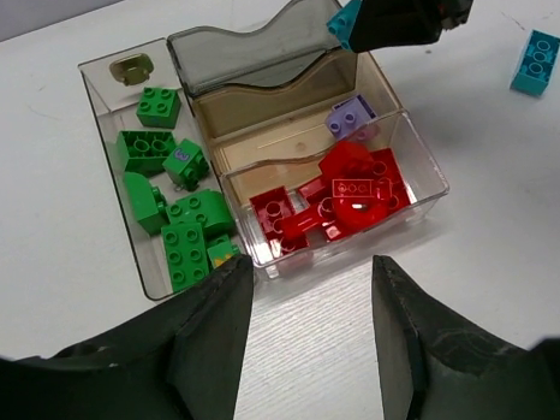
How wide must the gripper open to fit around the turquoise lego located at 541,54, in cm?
3.3

